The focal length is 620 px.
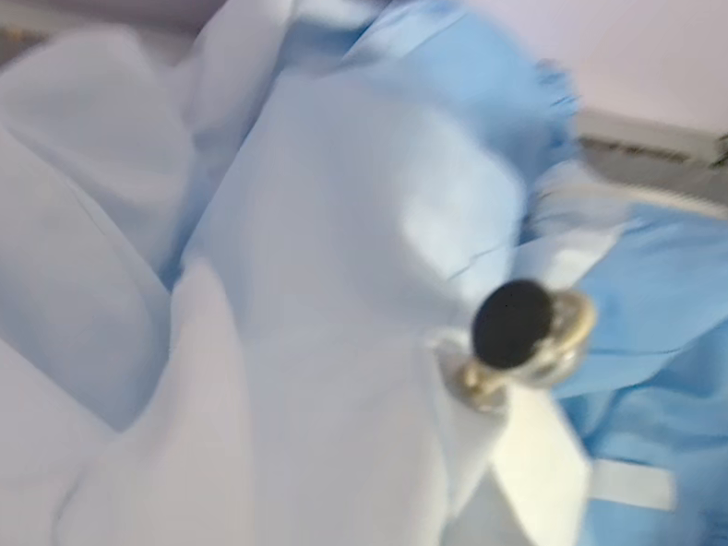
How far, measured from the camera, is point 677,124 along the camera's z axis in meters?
0.70

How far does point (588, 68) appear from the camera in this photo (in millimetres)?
574

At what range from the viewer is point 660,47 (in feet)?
1.85

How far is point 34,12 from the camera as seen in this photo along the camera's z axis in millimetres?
336

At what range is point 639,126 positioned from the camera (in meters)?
0.67
